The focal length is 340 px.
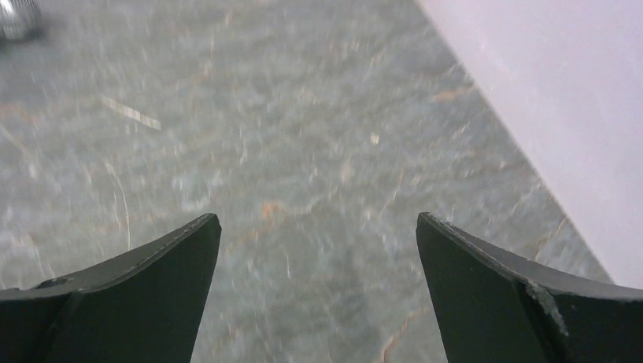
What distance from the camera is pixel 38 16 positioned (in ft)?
1.16

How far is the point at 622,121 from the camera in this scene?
0.937 ft

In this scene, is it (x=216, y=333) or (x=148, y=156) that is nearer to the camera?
(x=216, y=333)

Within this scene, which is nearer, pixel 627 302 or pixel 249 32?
pixel 627 302

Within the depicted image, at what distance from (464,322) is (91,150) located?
311mm

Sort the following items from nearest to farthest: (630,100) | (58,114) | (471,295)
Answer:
(471,295)
(630,100)
(58,114)

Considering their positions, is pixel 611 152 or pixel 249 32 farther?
pixel 249 32

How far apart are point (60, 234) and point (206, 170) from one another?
0.11m

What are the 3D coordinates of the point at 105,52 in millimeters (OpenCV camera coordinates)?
(-231, -139, 361)

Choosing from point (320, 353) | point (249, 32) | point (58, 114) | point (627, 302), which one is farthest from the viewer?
point (249, 32)

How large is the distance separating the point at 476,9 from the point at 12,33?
52.5 cm

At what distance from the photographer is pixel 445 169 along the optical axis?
1.041 ft

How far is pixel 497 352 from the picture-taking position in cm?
8.3

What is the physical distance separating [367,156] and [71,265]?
245mm

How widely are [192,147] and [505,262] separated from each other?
0.893 feet

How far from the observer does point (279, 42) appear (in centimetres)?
40.3

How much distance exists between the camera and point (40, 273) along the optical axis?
228 millimetres

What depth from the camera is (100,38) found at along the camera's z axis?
14.65 inches

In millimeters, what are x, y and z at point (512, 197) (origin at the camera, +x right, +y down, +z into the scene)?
(174, 15, 307)

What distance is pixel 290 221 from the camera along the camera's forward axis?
0.883ft

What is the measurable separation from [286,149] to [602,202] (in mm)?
287

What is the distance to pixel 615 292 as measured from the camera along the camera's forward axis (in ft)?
0.21

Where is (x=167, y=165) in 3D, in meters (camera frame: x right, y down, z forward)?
(-0.131, -0.014, 0.287)
